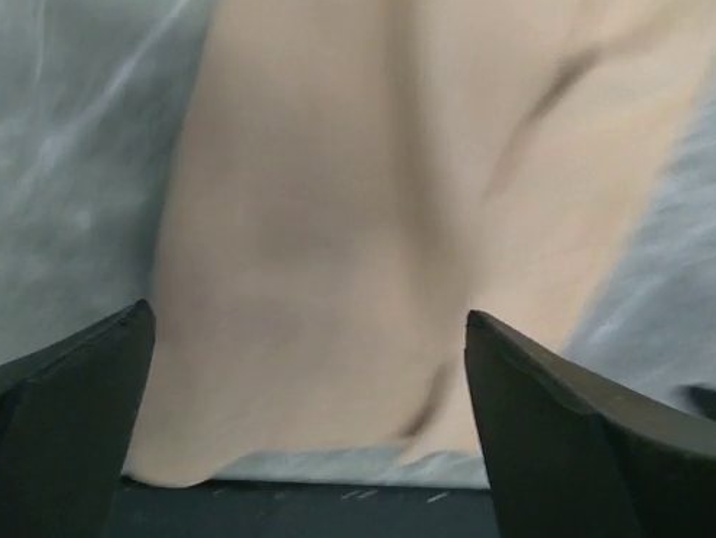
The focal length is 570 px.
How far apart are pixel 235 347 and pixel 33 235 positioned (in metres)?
0.086

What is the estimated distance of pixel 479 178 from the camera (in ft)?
0.799

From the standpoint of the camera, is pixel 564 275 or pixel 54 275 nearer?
pixel 54 275

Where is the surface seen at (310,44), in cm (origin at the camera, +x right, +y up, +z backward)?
(-1.6, 7.5, -18.5)

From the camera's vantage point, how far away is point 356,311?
24.7cm

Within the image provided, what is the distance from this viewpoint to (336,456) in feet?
0.928

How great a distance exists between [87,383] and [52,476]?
0.061 feet

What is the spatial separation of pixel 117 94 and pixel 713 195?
0.316 metres

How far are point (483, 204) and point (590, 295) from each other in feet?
0.345

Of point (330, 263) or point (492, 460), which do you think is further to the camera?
point (330, 263)

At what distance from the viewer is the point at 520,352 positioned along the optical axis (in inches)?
4.44

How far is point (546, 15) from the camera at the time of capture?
22.2cm

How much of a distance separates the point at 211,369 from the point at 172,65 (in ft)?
0.386

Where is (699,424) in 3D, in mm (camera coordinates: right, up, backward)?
(48, -22, -82)

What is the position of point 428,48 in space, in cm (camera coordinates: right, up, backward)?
(2.6, 8.1, -20.6)

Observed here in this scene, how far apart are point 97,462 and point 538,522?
3.38 inches

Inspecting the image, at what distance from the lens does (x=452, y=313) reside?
27.3cm

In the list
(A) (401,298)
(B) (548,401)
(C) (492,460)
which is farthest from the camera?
(A) (401,298)

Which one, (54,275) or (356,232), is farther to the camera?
(356,232)

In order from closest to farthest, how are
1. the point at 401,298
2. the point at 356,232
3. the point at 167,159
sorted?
the point at 167,159 → the point at 356,232 → the point at 401,298

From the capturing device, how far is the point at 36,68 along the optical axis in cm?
15.4

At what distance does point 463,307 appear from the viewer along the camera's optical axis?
0.275 m

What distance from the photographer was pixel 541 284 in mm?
292
